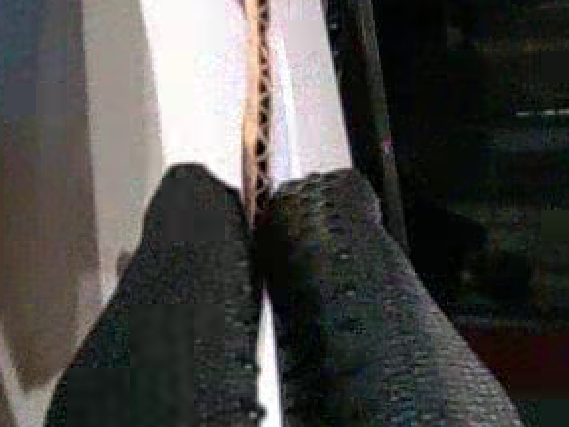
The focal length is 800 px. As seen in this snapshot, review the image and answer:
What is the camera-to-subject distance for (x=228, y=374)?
0.213 ft

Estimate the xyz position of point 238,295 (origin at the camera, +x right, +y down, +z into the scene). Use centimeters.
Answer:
(-0.4, 0.7, 7.3)

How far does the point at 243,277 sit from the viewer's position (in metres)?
0.077

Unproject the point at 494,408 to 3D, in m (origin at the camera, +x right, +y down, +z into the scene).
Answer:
(0.016, 0.015, 0.066)

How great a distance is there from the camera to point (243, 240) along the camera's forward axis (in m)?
0.084

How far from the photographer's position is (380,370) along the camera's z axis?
0.066m

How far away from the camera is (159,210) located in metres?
0.086

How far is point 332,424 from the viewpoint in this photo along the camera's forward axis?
6.5cm

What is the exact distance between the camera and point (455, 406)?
6.4 cm

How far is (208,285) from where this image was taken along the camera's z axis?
72mm

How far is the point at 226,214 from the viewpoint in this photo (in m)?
0.085
